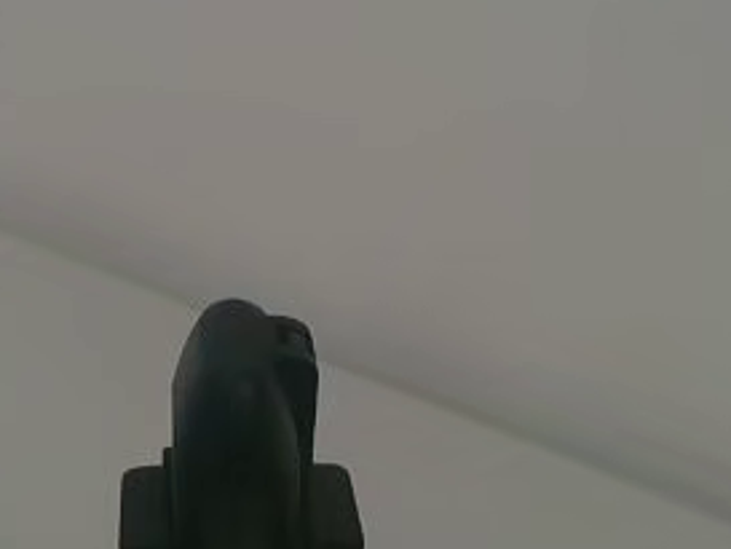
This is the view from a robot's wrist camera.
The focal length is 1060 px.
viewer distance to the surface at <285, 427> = 6 inches
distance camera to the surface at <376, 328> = 19 inches
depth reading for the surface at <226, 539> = 6 inches
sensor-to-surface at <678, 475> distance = 17 inches
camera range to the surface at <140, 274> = 20 inches
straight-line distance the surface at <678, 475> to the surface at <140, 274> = 10 inches
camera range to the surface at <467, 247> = 17 inches
